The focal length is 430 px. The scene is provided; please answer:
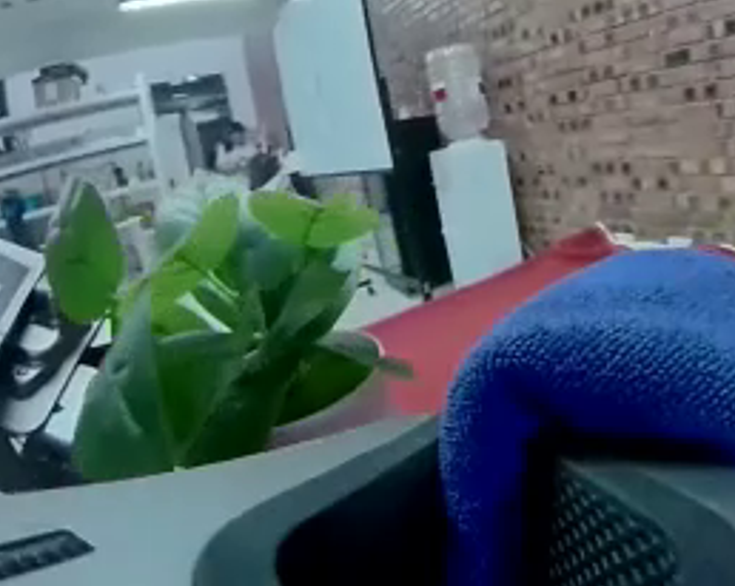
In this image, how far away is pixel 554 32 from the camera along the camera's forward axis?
1.707 metres

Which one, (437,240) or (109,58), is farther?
(109,58)

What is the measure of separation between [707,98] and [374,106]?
1383 mm

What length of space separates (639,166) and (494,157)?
865mm

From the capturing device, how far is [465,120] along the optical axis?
2.257 metres

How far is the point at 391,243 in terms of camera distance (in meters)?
3.295

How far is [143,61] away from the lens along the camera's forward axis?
5.370 metres

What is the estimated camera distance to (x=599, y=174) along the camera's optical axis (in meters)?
1.786

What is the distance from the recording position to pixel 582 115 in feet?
5.718

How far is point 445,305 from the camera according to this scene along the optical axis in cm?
54.8

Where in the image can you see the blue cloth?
(679, 357)

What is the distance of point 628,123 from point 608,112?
0.126 m

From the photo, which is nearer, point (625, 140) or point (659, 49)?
point (659, 49)

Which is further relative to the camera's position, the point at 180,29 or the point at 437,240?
the point at 180,29

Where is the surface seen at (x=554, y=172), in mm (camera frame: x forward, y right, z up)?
(2084, 989, 636)

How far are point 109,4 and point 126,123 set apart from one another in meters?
1.634

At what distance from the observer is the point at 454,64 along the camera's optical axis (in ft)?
7.012

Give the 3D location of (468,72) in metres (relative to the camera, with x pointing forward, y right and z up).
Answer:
(2.158, 0.531, 1.239)
